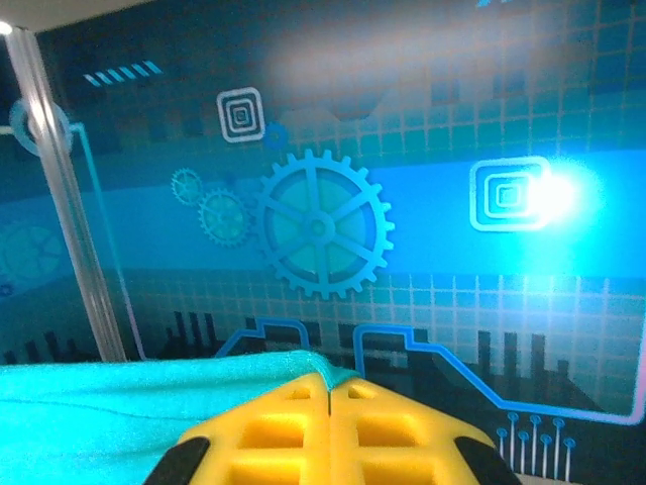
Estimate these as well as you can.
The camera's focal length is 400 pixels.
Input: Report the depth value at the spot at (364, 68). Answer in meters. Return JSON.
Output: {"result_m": 0.634}
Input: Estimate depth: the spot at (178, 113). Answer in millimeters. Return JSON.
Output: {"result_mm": 776}
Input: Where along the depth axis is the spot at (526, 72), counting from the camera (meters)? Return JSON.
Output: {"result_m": 0.559}
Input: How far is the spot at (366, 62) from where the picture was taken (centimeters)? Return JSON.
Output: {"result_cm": 63.0}
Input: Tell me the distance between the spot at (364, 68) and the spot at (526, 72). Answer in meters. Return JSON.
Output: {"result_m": 0.239}
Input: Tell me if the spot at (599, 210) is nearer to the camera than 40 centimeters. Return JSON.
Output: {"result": false}
